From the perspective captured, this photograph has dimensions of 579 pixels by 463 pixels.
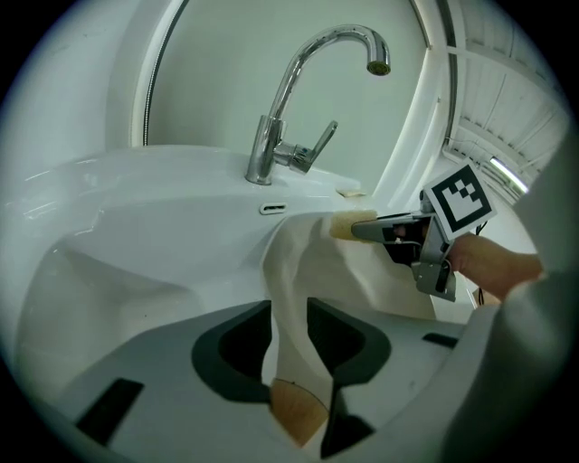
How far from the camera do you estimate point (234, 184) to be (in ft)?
0.63

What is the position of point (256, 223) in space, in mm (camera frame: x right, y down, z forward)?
(-50, -12, 205)

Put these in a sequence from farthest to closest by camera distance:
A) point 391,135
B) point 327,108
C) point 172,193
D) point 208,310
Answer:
point 391,135 → point 327,108 → point 208,310 → point 172,193

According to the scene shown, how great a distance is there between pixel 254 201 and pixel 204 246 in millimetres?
92

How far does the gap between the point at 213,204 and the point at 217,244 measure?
0.183 feet

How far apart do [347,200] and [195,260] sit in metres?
0.40

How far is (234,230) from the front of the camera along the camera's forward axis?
0.18 metres

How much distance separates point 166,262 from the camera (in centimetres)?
13.0

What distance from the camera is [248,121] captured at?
12.13 inches

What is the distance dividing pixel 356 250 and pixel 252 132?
0.41 metres

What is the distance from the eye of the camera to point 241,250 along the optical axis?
0.673 feet

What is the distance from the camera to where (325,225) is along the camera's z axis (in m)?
0.27

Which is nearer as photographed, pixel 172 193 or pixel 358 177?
pixel 172 193

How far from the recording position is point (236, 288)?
0.20 metres

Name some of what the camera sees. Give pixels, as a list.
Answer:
- sink (361, 272)

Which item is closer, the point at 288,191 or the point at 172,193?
the point at 172,193

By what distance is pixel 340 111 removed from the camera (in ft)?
1.45

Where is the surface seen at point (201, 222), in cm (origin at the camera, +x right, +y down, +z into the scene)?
(-10.7, -1.2, 14.9)
